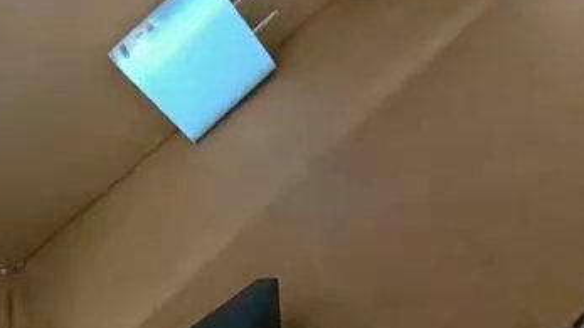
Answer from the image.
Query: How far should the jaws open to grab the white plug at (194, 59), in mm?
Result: 44 millimeters
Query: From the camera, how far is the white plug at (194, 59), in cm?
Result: 19 centimeters
